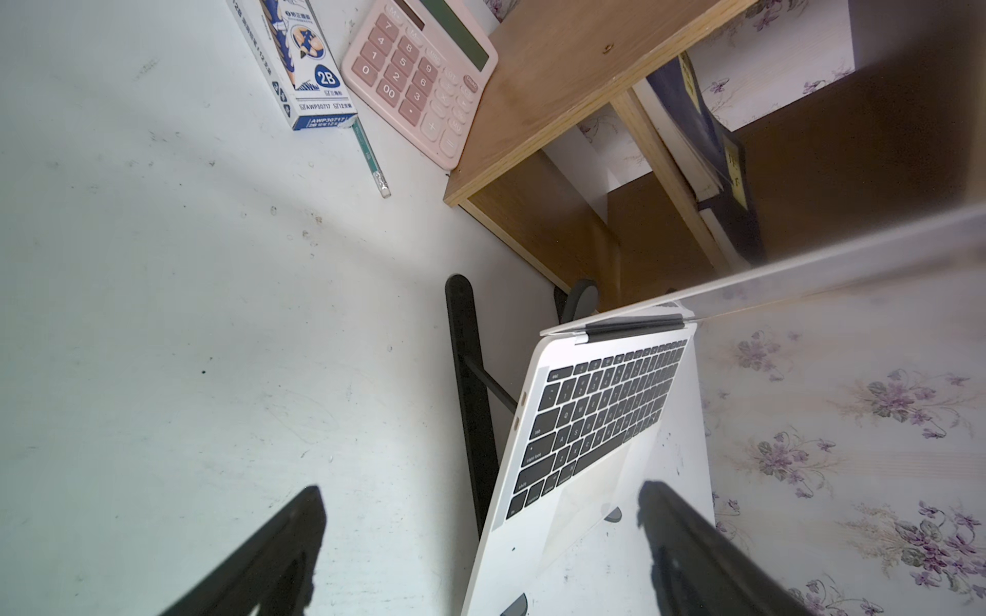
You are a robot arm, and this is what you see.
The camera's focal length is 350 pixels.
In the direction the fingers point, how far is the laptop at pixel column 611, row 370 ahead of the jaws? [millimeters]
Approximately 143 mm.
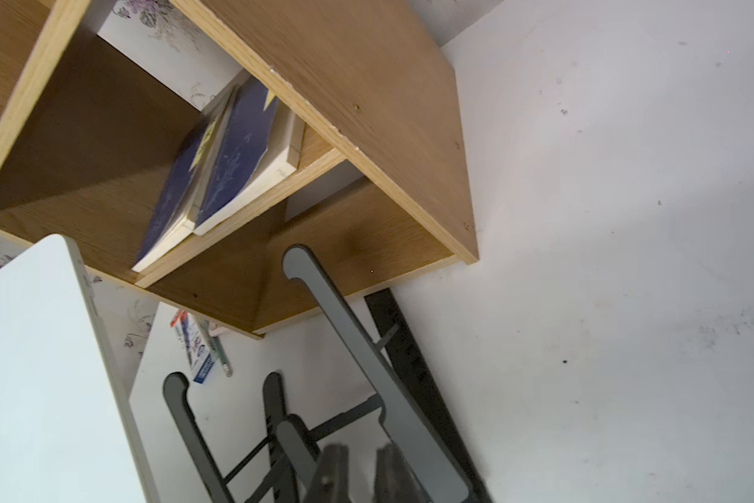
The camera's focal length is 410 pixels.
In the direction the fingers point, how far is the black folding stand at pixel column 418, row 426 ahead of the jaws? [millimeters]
Approximately 128 mm.
